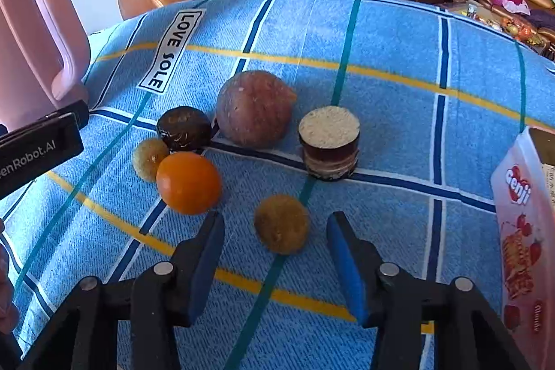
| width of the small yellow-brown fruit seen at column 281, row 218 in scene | 1.0 inches. |
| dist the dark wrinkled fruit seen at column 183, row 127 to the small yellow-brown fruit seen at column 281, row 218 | 3.6 inches. |
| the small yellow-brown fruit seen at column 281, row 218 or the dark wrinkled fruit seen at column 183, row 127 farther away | The dark wrinkled fruit. |
